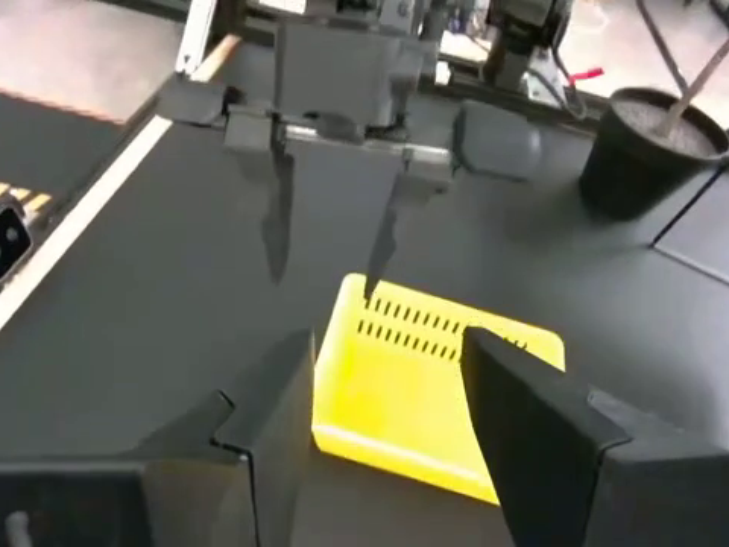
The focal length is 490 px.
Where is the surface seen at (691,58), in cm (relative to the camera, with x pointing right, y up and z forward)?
(169.6, 111.3, 260.7)

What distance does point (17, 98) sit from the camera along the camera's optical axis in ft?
4.989

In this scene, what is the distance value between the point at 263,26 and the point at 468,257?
41.0cm

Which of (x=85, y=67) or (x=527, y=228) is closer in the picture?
(x=527, y=228)

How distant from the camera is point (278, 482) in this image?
7.3 centimetres

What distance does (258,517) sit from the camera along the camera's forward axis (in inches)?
2.44

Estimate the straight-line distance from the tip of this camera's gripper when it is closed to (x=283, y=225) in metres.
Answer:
0.181

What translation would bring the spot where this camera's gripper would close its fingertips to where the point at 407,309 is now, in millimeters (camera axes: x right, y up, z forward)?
(24, -7, 254)

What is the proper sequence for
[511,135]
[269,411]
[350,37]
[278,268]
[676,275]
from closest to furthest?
[269,411]
[350,37]
[511,135]
[278,268]
[676,275]

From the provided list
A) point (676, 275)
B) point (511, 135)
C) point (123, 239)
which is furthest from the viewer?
point (676, 275)

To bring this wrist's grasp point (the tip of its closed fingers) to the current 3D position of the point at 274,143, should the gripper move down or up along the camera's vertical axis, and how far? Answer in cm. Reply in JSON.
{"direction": "up", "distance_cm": 8.5}

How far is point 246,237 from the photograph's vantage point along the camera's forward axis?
0.428 m

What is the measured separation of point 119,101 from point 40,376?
5.110ft

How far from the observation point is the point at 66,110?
60.13 inches

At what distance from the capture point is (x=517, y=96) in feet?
2.123

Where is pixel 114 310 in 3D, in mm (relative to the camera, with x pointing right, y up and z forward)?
(-183, -27, 358)

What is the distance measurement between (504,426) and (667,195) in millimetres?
521

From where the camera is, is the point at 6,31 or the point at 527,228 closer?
the point at 527,228

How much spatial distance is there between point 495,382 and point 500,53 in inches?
24.45

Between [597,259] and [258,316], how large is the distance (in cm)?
33.4

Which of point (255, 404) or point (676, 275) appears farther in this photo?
point (676, 275)

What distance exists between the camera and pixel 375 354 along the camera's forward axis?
377mm

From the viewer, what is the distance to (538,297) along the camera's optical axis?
448mm

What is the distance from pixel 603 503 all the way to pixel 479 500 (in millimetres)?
289

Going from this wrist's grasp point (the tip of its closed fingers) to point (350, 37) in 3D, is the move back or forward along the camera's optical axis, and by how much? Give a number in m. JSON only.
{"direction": "forward", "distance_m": 0.074}

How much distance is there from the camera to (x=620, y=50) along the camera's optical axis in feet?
8.155

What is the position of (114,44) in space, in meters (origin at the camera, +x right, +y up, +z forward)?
(-0.933, 0.853, 1.824)
